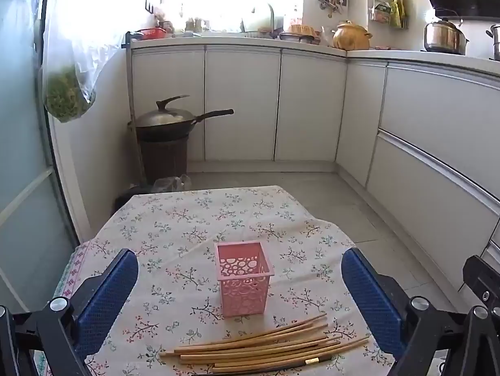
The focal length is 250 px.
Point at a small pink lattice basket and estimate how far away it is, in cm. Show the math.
Pixel: (248, 292)
Opposite edges: (218, 280), (273, 274)
Size in the image = √((273 − 218)² + (280 − 274)²) = 55 px
Physical size ≈ 7.5 cm
Depth = focal length × physical size / size in the image = 250 × 7.5 / 55 = 34.1 cm
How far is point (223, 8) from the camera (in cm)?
158.8
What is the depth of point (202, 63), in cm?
121.7
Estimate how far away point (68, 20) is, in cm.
29.4
